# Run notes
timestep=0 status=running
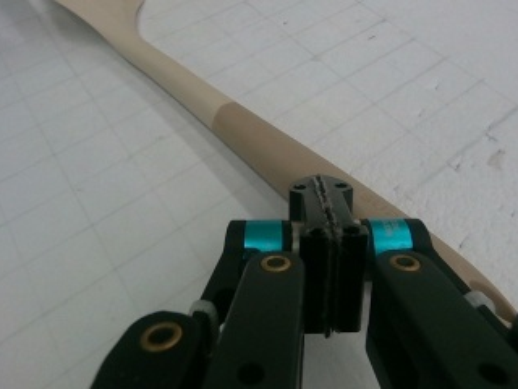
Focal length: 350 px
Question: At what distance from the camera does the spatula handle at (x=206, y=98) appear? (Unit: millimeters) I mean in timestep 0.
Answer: 145 mm

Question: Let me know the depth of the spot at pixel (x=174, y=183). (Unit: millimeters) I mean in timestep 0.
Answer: 132 mm

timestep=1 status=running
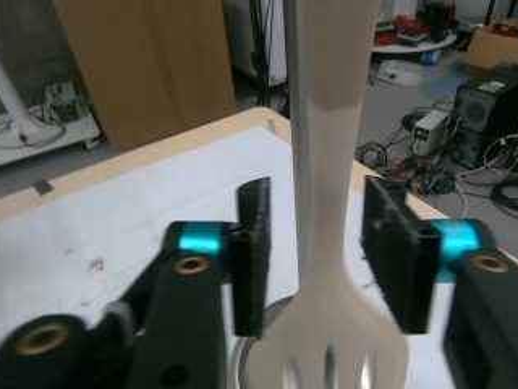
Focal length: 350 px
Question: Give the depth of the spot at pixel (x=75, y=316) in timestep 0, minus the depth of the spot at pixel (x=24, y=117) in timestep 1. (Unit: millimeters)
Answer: -1913 mm

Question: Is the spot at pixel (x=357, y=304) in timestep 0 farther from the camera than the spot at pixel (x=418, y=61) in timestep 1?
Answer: no

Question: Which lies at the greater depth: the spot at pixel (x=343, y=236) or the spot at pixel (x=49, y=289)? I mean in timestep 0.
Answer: the spot at pixel (x=49, y=289)

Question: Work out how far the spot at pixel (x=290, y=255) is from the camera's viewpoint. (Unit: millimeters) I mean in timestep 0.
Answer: 68 mm

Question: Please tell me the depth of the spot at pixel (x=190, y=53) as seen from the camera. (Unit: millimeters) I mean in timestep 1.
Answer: 1860 mm

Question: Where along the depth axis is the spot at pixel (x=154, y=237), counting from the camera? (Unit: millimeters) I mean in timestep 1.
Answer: 459 mm

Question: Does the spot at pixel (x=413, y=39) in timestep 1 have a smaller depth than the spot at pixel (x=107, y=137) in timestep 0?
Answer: no

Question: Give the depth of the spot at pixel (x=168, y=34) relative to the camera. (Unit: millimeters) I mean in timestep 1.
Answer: 1773 mm

